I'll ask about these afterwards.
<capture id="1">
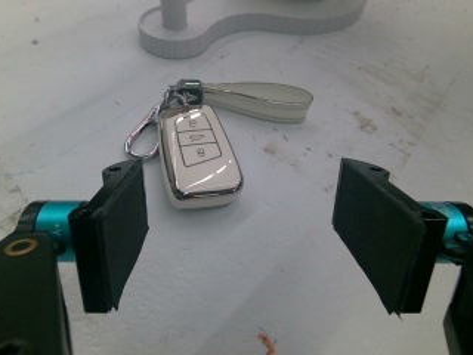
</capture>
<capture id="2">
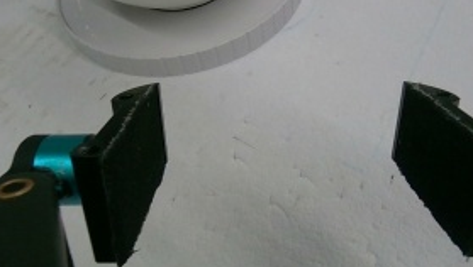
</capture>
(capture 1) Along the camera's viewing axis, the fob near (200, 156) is 17.2 cm out.
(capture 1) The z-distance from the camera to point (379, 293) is 8.8 cm.
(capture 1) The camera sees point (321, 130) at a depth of 22.2 cm.
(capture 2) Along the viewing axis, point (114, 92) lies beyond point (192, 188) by 3.8 cm.
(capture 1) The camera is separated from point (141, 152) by 19.3 cm.
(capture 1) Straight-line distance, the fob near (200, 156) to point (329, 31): 20.2 cm.
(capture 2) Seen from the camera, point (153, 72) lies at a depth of 21.5 cm.
